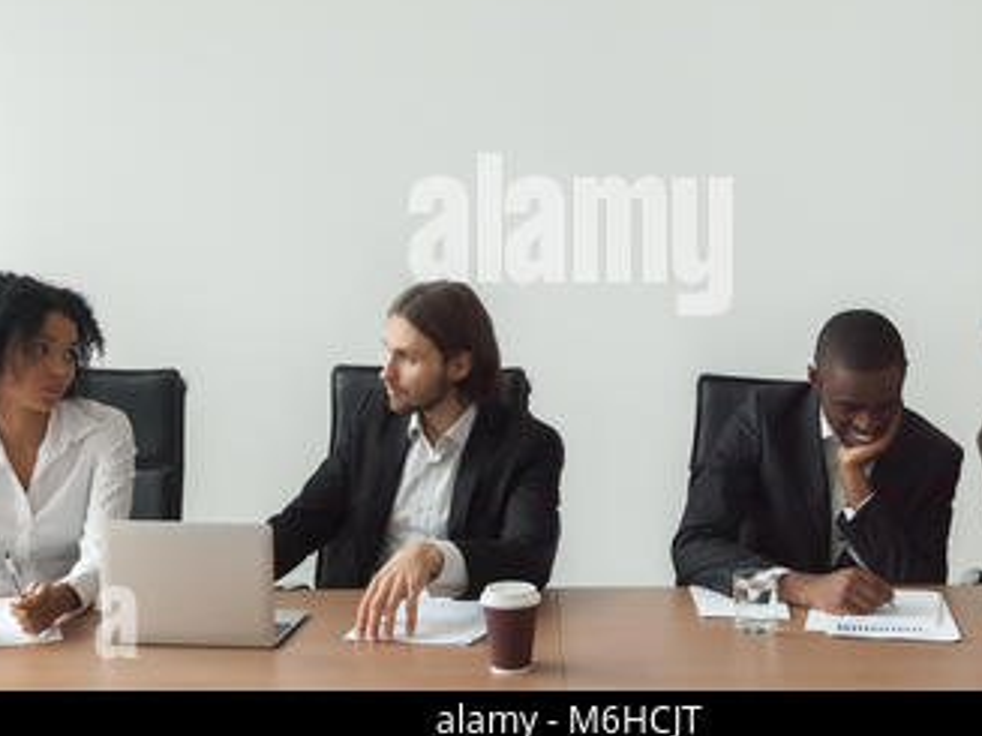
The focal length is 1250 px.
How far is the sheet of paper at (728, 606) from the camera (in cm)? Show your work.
Endpoints: (690, 597), (790, 617)
Real span ~ 15.4 cm
Span in the image = sqrt((790 - 690)**2 + (617 - 597)**2) = 102 px
Depth = focal length * real span / span in the image = 1250 * 15.4 / 102 = 188.7 cm
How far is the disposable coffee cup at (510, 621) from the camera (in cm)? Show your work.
Endpoints: (510, 580), (510, 673)
Real span ~ 11.7 cm
Span in the image = 673 - 580 = 93 px
Depth = focal length * real span / span in the image = 1250 * 11.7 / 93 = 157.3 cm
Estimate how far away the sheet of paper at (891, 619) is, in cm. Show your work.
Endpoints: (806, 613), (954, 619)
Real span ~ 21.2 cm
Span in the image = sqrt((954 - 806)**2 + (619 - 613)**2) = 148 px
Depth = focal length * real span / span in the image = 1250 * 21.2 / 148 = 179.1 cm
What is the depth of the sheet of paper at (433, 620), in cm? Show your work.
Endpoints: (394, 622), (486, 626)
Real span ~ 13.0 cm
Span in the image = sqrt((486 - 394)**2 + (626 - 622)**2) = 92 px
Depth = focal length * real span / span in the image = 1250 * 13.0 / 92 = 176.6 cm
